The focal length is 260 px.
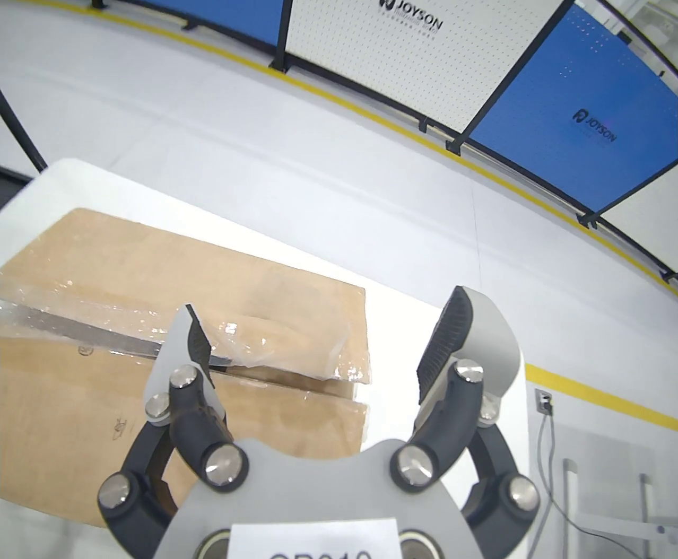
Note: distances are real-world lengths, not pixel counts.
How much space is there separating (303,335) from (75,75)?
2082mm

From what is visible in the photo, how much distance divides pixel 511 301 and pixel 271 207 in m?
1.47

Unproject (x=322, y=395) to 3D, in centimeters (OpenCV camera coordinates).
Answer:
(-1.5, 9.9, 21.6)

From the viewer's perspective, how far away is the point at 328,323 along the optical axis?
253mm

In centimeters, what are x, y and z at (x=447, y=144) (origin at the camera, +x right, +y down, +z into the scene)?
(89.0, -110.2, 208.7)

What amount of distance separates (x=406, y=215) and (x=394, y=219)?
4.03 inches

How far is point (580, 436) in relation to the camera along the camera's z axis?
4.039ft

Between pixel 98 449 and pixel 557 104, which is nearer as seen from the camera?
pixel 98 449

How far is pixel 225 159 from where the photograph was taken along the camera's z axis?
1.28m

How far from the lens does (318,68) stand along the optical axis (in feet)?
5.97

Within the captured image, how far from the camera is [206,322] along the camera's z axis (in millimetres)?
215

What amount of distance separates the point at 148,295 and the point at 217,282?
0.06 m

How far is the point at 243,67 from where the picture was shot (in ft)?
5.51

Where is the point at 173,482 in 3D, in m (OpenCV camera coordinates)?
(-0.109, 0.134, 0.159)

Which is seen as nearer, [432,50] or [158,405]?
[158,405]

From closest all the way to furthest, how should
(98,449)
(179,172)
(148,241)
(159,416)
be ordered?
(159,416) < (98,449) < (148,241) < (179,172)

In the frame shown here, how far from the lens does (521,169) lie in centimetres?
213.8

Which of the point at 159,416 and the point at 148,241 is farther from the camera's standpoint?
the point at 148,241

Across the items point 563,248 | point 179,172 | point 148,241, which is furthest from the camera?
point 563,248

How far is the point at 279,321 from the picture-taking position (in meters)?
0.24

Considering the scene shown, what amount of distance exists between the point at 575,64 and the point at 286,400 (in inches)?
97.64

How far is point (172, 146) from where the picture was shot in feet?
3.95

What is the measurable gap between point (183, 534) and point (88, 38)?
2.60 metres
